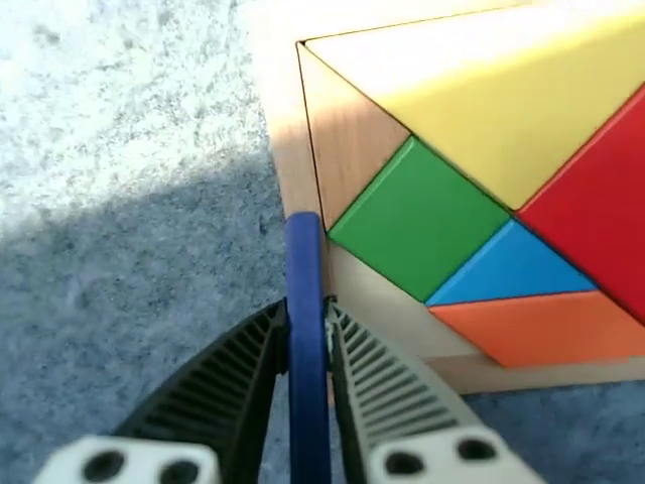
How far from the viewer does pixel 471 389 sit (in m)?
0.152

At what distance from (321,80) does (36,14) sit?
7.3 centimetres

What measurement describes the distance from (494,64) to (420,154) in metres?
0.026

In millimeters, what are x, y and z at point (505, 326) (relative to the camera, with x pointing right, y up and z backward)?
(54, -25, -135)

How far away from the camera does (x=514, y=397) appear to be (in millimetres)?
157

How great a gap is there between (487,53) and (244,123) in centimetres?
6.2

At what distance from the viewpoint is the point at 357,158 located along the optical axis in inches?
4.56

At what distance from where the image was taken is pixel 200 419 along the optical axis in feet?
0.280

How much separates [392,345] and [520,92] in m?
0.066

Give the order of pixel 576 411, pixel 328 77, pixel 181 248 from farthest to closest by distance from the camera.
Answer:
pixel 576 411, pixel 181 248, pixel 328 77

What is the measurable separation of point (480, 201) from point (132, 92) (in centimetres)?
9.5

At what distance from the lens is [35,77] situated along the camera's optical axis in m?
0.118

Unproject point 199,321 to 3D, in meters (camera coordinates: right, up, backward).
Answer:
(-0.040, -0.026, -0.147)

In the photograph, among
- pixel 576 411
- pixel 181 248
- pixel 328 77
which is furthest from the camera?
pixel 576 411

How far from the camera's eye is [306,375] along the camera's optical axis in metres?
0.113

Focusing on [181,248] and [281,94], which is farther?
[181,248]

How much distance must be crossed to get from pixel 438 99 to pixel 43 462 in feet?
0.638

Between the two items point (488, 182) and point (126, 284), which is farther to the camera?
point (126, 284)

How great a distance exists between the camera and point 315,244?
0.122 meters

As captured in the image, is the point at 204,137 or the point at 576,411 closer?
the point at 204,137

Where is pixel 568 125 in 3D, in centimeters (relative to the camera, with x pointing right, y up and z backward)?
(5.9, 2.8, -11.0)

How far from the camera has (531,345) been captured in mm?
138

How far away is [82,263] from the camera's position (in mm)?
140
